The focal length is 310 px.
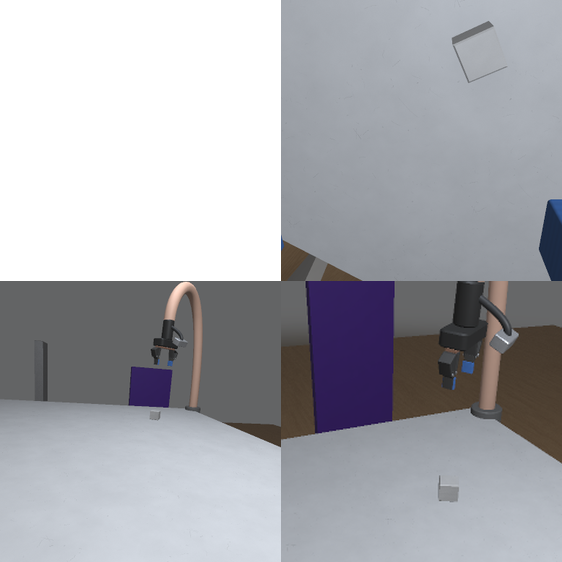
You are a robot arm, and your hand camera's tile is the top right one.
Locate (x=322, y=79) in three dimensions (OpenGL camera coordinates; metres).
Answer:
(-0.107, 0.065, -0.330)

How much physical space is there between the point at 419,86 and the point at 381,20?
0.075 m

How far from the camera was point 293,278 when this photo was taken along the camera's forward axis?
175.4cm

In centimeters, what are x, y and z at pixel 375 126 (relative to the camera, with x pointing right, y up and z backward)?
(-5.3, 1.7, -35.2)

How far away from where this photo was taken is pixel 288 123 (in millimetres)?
358

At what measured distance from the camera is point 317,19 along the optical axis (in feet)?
0.989

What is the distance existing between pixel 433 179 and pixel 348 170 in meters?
0.106

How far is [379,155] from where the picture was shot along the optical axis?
37.1 centimetres

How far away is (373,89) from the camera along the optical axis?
331mm

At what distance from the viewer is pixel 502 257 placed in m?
0.439

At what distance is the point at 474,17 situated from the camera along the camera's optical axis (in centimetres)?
29.0

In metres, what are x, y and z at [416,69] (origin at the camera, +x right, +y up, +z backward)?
(-0.005, 0.074, -0.317)

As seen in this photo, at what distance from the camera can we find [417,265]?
1.503ft

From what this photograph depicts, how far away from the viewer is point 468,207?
0.400 meters
